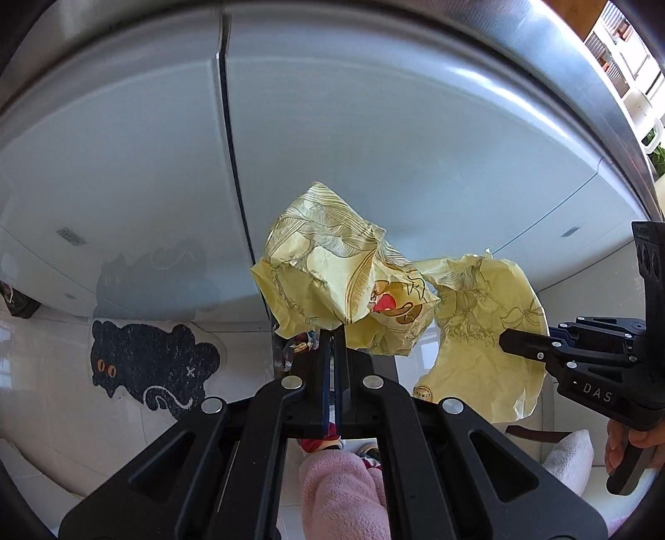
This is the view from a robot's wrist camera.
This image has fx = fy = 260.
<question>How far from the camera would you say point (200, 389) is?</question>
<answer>622 millimetres</answer>
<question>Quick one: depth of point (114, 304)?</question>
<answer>447 millimetres</answer>
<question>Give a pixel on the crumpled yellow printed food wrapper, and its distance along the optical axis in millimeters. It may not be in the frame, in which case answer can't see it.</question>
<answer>(341, 282), 91 millimetres</answer>
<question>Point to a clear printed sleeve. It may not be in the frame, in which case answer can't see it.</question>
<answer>can't see it</answer>
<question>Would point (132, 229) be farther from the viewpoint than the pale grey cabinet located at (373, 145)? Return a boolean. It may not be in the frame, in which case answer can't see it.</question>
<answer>True</answer>
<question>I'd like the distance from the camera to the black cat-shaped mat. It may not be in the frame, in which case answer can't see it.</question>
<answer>602 millimetres</answer>
